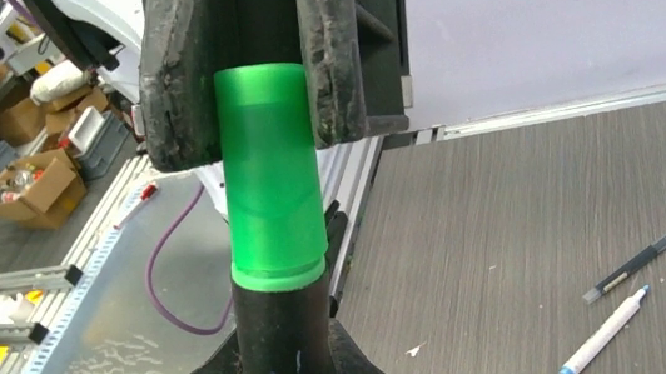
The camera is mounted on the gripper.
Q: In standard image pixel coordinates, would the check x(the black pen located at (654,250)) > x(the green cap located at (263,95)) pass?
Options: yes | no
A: yes
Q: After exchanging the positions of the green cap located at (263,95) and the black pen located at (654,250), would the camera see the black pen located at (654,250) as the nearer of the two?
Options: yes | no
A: yes
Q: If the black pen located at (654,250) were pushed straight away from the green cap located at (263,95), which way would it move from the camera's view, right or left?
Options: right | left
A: right
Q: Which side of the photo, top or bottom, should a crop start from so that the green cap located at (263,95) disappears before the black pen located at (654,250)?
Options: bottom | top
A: top
